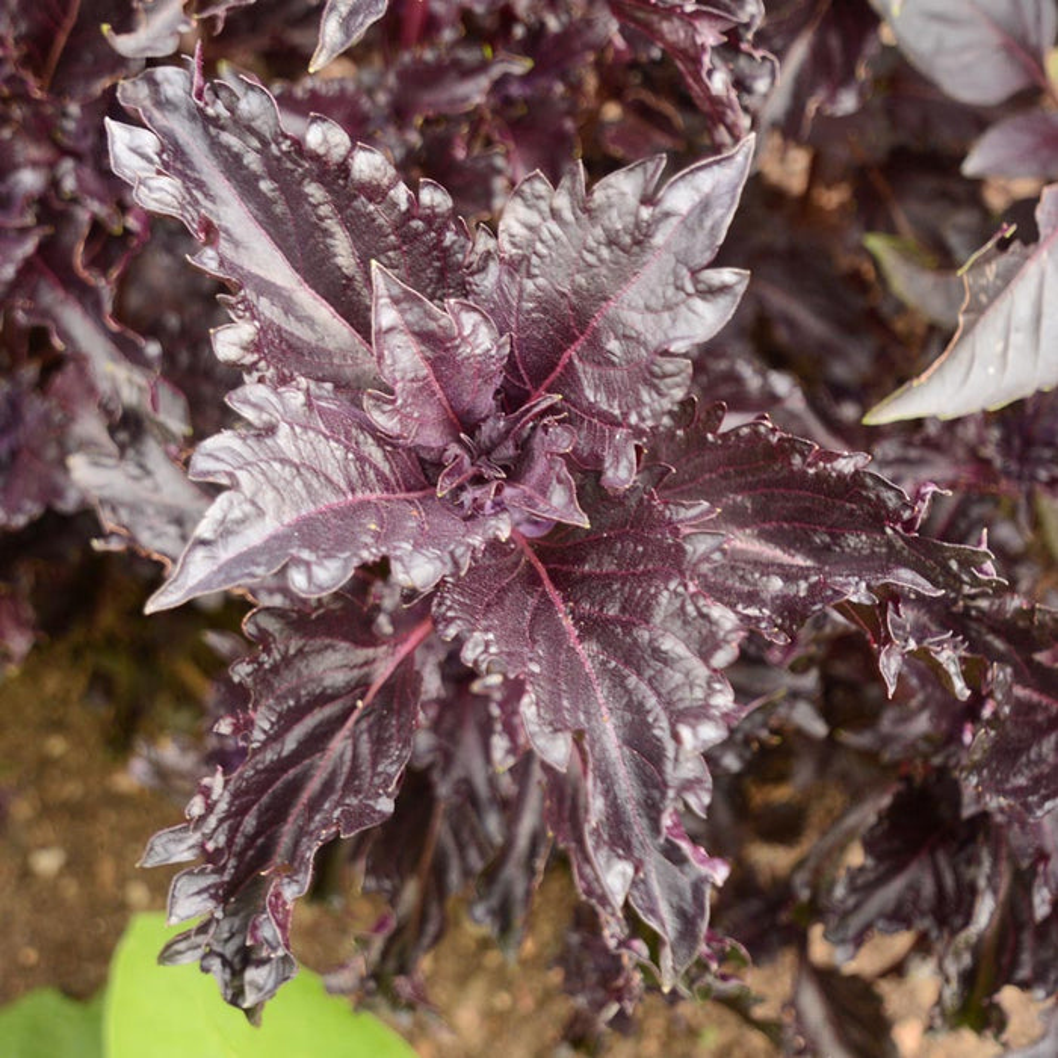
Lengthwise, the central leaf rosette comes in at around 4.3 centimetres.
